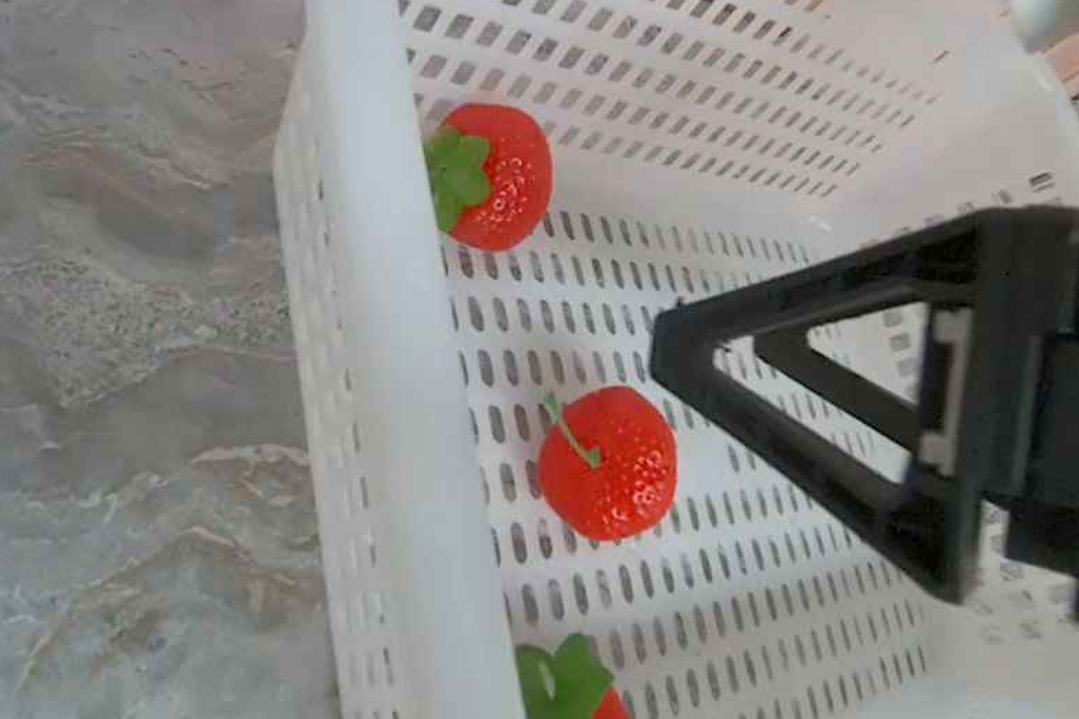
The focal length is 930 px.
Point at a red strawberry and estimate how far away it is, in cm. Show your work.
Pixel: (611, 456)
Opposite edges: (539, 464), (676, 464)
Apparent size = 676 − 539 = 137 px
Real size ≈ 3.6 cm
Distance from the camera = focal length × real size / apparent size = 930 × 3.6 / 137 = 24.4 cm
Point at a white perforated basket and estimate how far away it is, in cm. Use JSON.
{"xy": [777, 104], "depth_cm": 31.5}
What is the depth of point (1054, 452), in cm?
15.2
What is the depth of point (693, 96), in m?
0.29
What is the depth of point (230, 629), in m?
0.21
